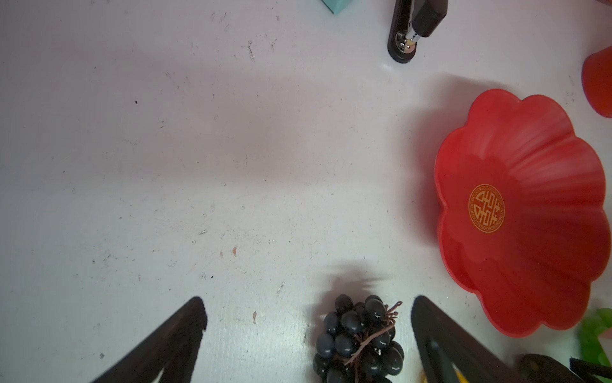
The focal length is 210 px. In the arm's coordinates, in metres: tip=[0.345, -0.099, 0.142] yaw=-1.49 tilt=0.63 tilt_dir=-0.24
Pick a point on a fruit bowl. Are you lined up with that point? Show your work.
Fruit bowl: at (523, 229)
Spot straight below the gripper: (276, 259)
Error right in the picture ≈ 0.334 m
Error up in the picture ≈ 0.023 m
Picture right, in the arm's axes = (cos(yaw), sin(yaw)) = (cos(-1.49), sin(-1.49)) = (0.081, -0.997)
Picture up, in the arm's axes = (-sin(yaw), cos(yaw)) = (0.997, 0.081)
Move = error right · picture right + error up · picture up = 0.334 · (0.081, -0.997) + 0.023 · (0.997, 0.081) = (0.050, -0.331) m
Target = tip + move = (0.345, -0.099) + (0.050, -0.331) = (0.395, -0.430) m
Distance to move = √(0.050² + (-0.331)²) = 0.335 m
Lined up (within 0.02 m)? 0.335 ≥ 0.02, so no
